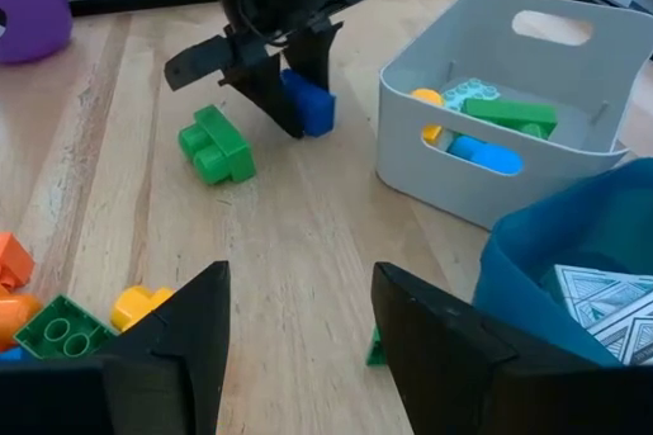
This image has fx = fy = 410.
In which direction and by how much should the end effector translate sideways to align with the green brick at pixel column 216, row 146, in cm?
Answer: left 4.8
